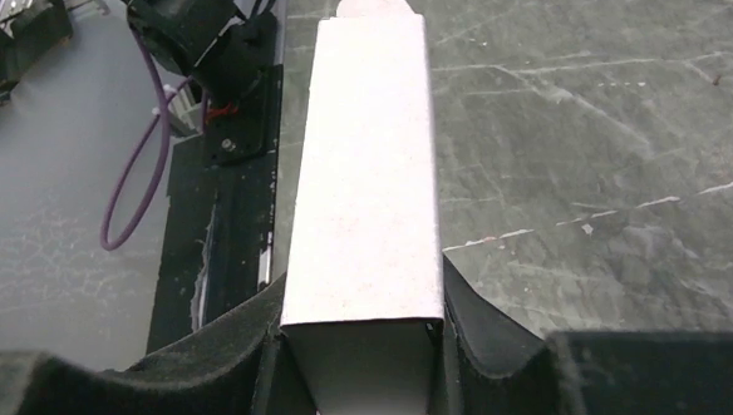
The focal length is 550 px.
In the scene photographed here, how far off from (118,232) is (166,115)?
0.133 metres

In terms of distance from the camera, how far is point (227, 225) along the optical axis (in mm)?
510

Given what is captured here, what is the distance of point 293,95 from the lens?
0.561 meters

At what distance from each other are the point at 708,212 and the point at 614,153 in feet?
0.248

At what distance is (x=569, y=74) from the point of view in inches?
17.13

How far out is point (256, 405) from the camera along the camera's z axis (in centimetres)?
8.4

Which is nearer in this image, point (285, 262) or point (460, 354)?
point (460, 354)

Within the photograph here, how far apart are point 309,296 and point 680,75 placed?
410 millimetres

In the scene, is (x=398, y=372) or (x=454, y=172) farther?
(x=454, y=172)

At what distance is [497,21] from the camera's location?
1.618ft

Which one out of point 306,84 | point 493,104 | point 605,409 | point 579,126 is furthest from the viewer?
point 306,84

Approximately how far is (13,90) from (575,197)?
0.799 meters

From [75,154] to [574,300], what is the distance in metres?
0.587

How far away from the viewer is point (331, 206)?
97 millimetres

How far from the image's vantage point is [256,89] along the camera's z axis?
1.862 ft

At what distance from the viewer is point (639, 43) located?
42.1cm

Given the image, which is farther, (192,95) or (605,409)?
(192,95)

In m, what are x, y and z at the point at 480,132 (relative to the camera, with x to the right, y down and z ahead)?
(0.094, -0.062, 0.445)

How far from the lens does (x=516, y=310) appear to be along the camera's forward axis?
1.205 ft

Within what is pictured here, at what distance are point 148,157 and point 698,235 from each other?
1.729ft

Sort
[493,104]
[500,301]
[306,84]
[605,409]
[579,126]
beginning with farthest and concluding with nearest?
[306,84], [493,104], [579,126], [500,301], [605,409]

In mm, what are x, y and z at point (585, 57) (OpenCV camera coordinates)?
(181, -125, 437)

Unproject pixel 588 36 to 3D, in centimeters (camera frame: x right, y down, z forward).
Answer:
(18.7, -14.4, 44.4)
